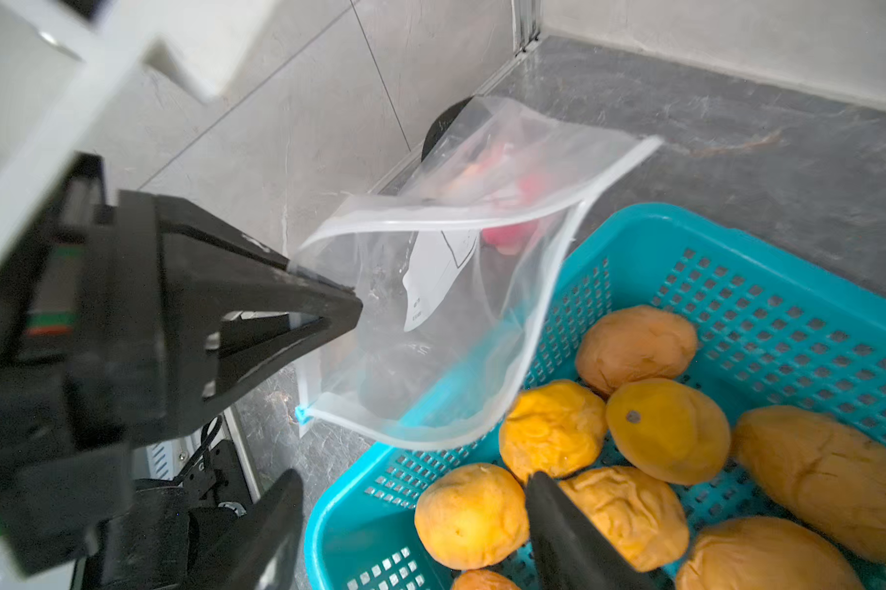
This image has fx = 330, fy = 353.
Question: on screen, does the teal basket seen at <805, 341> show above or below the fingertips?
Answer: The teal basket seen at <805, 341> appears above the fingertips in the camera image.

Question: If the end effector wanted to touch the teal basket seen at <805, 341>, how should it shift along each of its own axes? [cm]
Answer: The gripper should go 23.9 centimeters to the right, 2.7 centimeters down and 11.1 centimeters forward.

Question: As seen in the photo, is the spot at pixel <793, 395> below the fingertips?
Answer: No.

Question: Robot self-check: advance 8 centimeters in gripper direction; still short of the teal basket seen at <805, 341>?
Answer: yes

